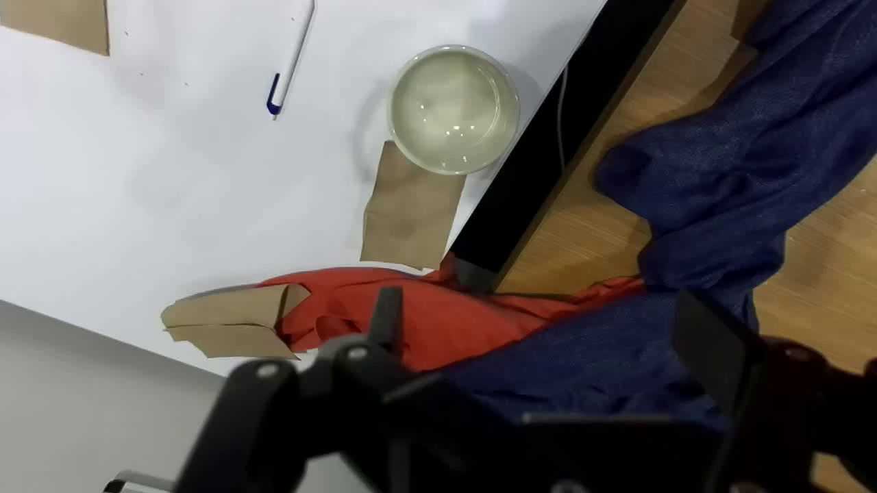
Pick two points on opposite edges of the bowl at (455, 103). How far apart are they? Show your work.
Real span ≈ 13.2 cm
Edges: (388, 109), (519, 109)
Apparent span = 519 - 388 = 131 px
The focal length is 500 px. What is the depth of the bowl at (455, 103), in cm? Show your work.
Distance from the camera = focal length * real span / apparent span = 500 * 13.2 / 131 = 50.4 cm
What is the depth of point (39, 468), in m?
0.67
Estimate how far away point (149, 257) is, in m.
0.69
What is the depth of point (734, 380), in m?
0.13
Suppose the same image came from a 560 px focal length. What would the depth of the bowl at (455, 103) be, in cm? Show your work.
Distance from the camera = focal length * real span / apparent span = 560 * 13.2 / 131 = 56.4 cm
